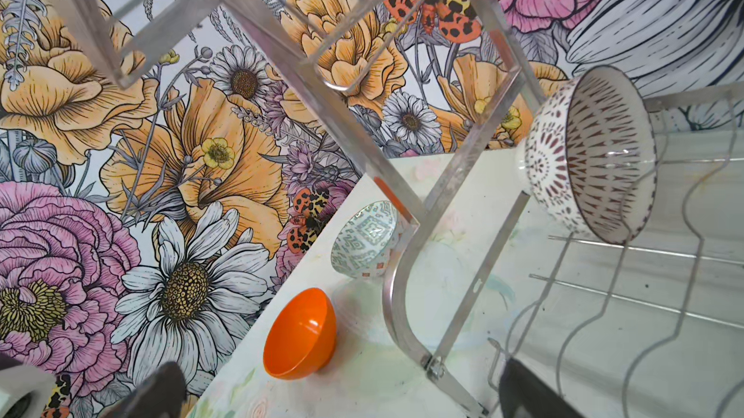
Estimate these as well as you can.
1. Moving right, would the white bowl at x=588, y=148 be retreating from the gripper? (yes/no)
Yes.
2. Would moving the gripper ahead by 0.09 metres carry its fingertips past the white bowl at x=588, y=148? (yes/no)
No.
